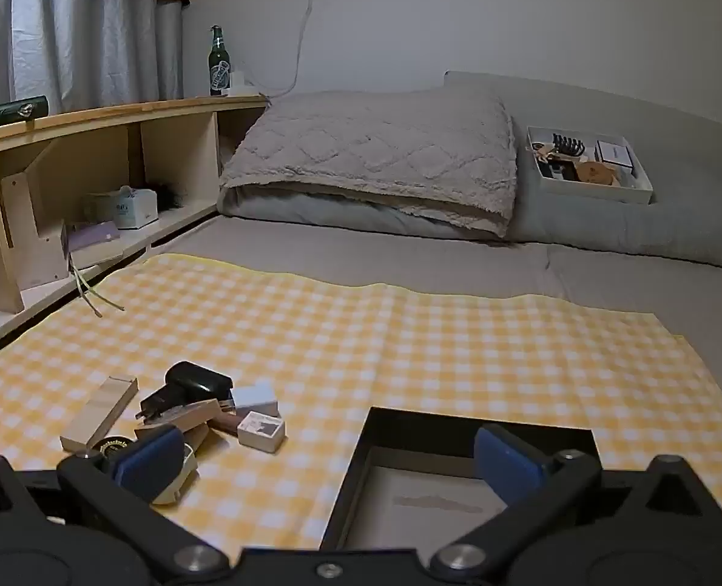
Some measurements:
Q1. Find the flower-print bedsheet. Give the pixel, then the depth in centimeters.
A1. Not found.

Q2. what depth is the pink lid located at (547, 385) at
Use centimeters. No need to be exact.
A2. Not found.

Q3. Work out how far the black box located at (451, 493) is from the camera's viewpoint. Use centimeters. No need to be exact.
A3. About 36 centimeters.

